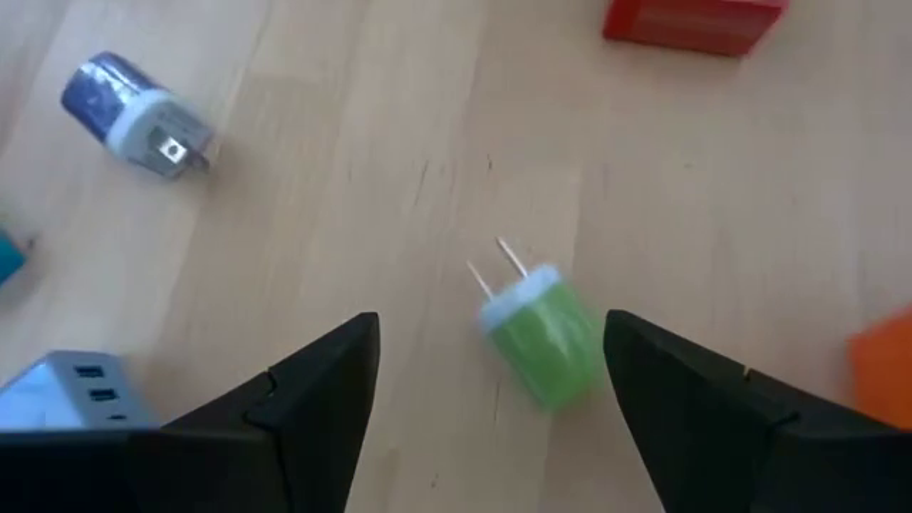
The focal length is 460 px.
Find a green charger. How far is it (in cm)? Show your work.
Pixel: (536, 322)
Edge pixels: (498, 348), (573, 290)
Apparent size = sqrt((573 - 498)^2 + (348 - 290)^2) = 95 px
Physical size ≈ 2.7 cm
Distance from the camera = focal length * physical size / apparent size = 460 * 2.7 / 95 = 13.1 cm
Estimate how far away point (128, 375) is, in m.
0.16
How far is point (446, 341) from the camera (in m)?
0.16
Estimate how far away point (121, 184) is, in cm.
18.1
